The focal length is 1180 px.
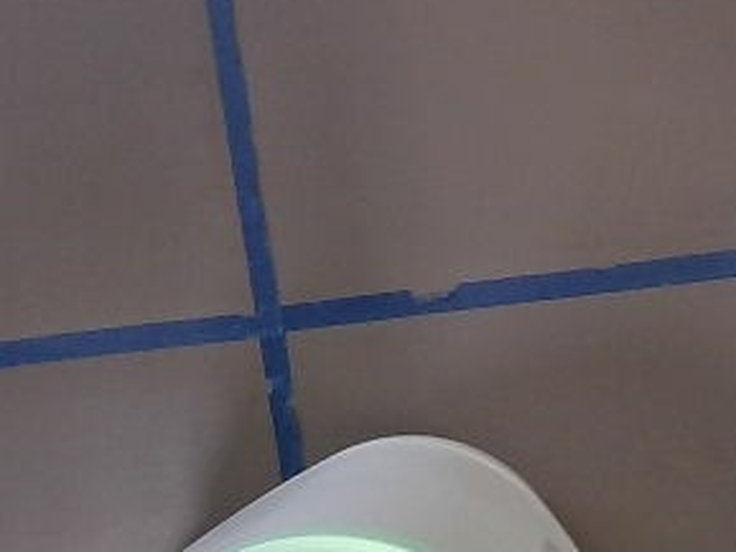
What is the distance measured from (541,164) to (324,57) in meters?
0.085

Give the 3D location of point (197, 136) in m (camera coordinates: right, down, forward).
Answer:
(-0.060, -0.050, 0.445)

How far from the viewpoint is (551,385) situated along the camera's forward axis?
428 millimetres

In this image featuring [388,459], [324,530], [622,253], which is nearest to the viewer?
[324,530]

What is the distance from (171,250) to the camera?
1.483ft

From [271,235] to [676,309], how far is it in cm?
15.0

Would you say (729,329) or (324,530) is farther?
(729,329)

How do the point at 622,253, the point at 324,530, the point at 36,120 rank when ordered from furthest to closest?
the point at 36,120
the point at 622,253
the point at 324,530

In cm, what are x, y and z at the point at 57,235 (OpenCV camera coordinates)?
(-11.3, -1.4, 46.0)

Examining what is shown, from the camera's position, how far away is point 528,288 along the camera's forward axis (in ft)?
1.398

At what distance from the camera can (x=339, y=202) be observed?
0.437m

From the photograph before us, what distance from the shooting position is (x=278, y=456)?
45.3cm

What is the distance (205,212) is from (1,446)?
0.124 m

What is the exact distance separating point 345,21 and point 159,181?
0.090m

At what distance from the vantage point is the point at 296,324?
446 millimetres

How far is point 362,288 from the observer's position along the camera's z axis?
43.9 centimetres

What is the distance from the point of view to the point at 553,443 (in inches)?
16.93

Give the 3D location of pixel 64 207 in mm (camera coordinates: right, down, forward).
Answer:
(-110, -24, 459)

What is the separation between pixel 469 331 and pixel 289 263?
0.071 metres

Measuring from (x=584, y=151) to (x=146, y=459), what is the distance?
20.3cm

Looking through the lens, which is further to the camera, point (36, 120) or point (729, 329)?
point (36, 120)

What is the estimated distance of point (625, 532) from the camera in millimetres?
428
